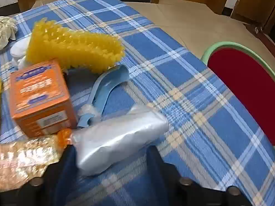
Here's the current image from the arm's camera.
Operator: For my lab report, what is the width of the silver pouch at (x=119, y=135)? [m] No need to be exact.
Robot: 0.03 m.
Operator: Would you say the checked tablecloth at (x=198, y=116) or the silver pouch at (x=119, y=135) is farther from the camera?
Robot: The checked tablecloth.
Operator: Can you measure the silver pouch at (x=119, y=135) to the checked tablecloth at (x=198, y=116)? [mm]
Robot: 95 mm.
